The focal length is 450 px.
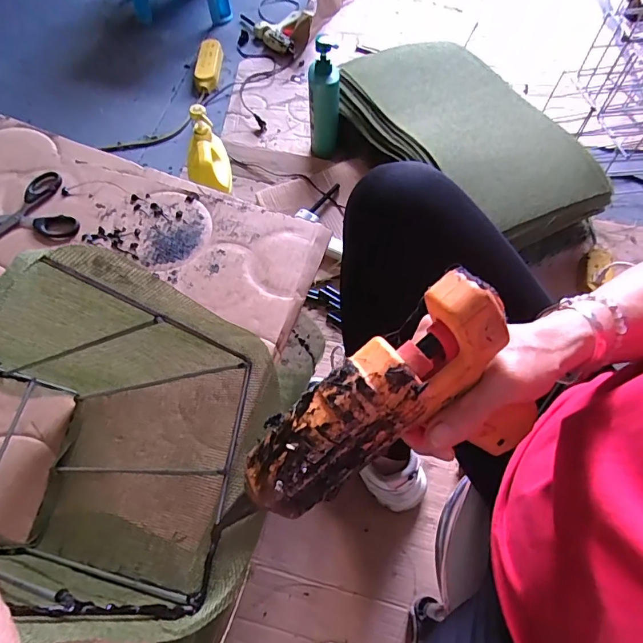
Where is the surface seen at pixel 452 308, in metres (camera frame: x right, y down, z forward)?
(0.063, -0.006, 0.217)

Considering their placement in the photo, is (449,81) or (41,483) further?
(449,81)

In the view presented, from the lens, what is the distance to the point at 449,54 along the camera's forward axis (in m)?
1.047

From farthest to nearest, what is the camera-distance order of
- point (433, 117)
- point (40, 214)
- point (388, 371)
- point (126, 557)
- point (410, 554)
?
point (433, 117) → point (410, 554) → point (40, 214) → point (126, 557) → point (388, 371)

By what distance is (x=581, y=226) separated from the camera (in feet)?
3.147

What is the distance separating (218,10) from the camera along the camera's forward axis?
1311 mm

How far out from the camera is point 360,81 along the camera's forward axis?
1005mm

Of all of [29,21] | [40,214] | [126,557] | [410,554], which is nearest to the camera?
[126,557]

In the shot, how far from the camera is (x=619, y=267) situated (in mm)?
874

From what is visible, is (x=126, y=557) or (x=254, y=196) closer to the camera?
(x=126, y=557)

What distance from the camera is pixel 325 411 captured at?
8.78 inches

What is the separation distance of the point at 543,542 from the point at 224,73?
1.300 meters

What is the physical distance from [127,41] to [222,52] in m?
0.260

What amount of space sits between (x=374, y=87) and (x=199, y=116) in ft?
1.358

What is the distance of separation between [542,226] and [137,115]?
39.08 inches

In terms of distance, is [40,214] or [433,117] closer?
[40,214]

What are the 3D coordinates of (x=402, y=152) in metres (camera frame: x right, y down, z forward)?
(0.167, -0.347, 0.925)

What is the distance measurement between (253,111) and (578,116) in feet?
2.689

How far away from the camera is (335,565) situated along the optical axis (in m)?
0.674

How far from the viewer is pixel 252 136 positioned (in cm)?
109.7

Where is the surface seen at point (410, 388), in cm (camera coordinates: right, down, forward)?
(4.4, 3.3, 22.0)

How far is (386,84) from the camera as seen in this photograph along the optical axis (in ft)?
3.217

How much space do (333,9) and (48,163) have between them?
1087mm
